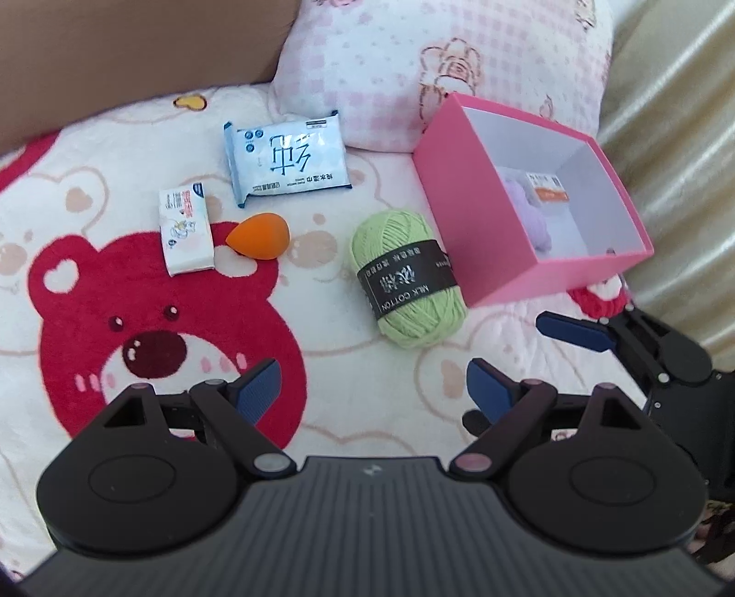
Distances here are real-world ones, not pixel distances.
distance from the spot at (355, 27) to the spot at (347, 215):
20.7 centimetres.
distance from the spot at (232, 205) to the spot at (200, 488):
28.6 centimetres.
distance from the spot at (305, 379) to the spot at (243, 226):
13.3 centimetres.
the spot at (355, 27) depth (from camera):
28.7 centimetres.
